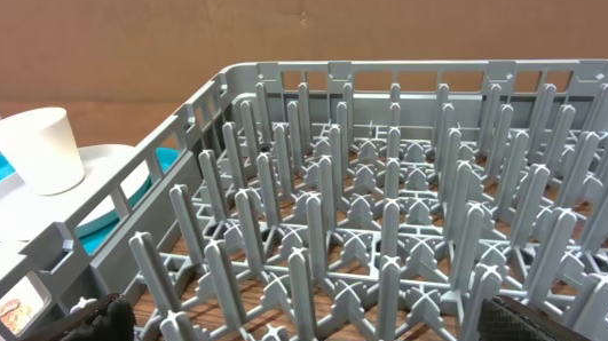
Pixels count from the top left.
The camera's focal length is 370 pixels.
The point at (x=527, y=49) lies at roughly 20.4 in from the camera.
Going straight from the point at (x=0, y=279) to the point at (x=507, y=158) covers 14.7 in.
Straight-line distance, the point at (x=194, y=247) to the point at (x=18, y=9): 25.8 in.
Seen from the camera, the point at (x=194, y=247) lies at a depth of 12.1 in.
